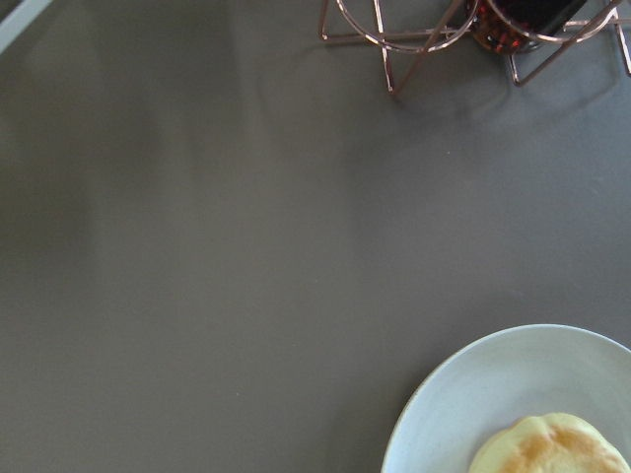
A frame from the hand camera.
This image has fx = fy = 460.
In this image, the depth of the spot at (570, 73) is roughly 32.7 centimeters.
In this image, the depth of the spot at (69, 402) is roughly 26.1 centimeters.
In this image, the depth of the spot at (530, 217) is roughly 30.8 centimeters.
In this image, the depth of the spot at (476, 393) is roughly 28.4 centimeters.
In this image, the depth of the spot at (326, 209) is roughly 29.3 centimeters.
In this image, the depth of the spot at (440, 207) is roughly 30.2 centimeters.
